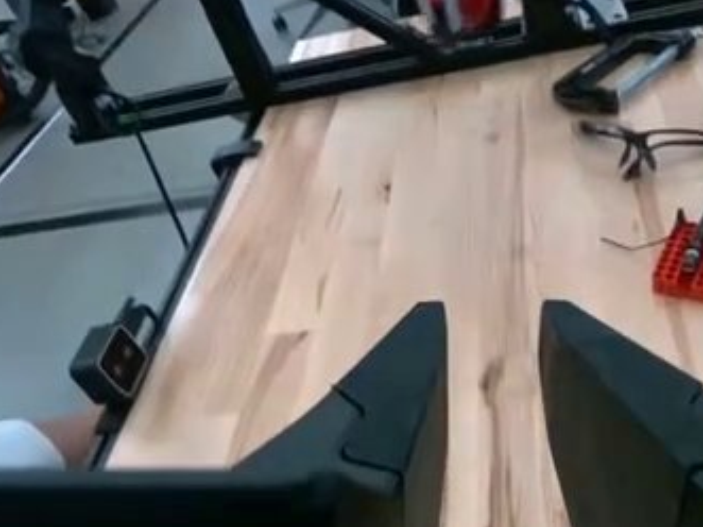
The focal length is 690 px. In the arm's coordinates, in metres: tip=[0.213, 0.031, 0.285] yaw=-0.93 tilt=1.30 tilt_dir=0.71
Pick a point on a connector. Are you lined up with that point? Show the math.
Connector: at (697, 251)
Spot straight below the gripper: below the image
Gap right in the image: about 0.117 m
Gap up in the image: about 0.293 m
Image right, in the arm's axes = (cos(yaw), sin(yaw)) = (cos(-0.93), sin(-0.93)) = (0.598, -0.802)
Image up, in the arm's axes = (-sin(yaw), cos(yaw)) = (0.802, 0.598)
Move = gap right * image right + gap up * image up = 0.117 * (0.598, -0.802) + 0.293 * (0.802, 0.598) = (0.305, 0.081) m
Target = tip + move = (0.213, 0.031) + (0.305, 0.081) = (0.518, 0.112) m
Length of the move = sqrt(0.305^2 + 0.081^2) = 0.316 m
Lined up (within 0.02 m)? 0.316 >= 0.02, so no
